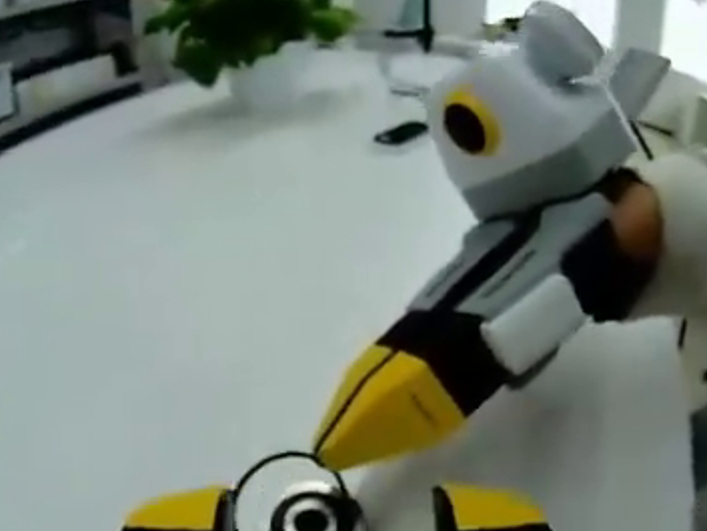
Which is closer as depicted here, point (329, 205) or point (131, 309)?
point (131, 309)

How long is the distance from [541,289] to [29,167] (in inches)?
31.52

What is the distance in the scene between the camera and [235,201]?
411 millimetres

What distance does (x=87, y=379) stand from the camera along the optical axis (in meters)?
0.214

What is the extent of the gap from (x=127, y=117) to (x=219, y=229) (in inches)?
26.10

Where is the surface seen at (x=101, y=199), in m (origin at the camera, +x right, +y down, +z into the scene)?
(-0.291, -0.082, 0.434)

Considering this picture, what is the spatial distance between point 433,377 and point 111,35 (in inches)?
120.51

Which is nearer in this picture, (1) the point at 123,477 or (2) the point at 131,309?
(1) the point at 123,477

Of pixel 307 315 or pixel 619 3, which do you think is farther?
pixel 619 3

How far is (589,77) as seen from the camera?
0.141m

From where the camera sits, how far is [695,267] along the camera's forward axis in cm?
14.1

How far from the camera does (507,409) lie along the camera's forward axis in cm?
20.6

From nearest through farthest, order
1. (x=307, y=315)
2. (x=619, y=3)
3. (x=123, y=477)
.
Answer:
1. (x=123, y=477)
2. (x=307, y=315)
3. (x=619, y=3)

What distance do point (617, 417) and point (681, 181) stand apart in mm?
132

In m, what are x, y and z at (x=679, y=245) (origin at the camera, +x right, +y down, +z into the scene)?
(0.136, -0.011, 0.141)

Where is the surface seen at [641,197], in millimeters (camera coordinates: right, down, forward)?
(116, -29, 143)

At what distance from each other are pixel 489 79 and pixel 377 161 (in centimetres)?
36.1

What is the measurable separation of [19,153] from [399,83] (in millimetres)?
896

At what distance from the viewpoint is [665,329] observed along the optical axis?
10.02 inches

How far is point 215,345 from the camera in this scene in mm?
243

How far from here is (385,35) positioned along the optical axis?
180.9cm

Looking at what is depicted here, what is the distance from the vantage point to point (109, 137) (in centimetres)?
67.6

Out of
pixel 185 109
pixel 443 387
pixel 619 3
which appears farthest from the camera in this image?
pixel 619 3
